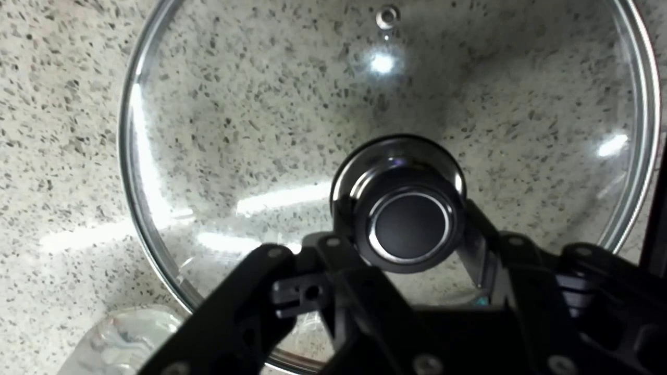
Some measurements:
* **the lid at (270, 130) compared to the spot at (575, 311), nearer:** the spot at (575, 311)
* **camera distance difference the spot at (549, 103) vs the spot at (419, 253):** 55 mm
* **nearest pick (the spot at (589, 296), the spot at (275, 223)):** the spot at (589, 296)
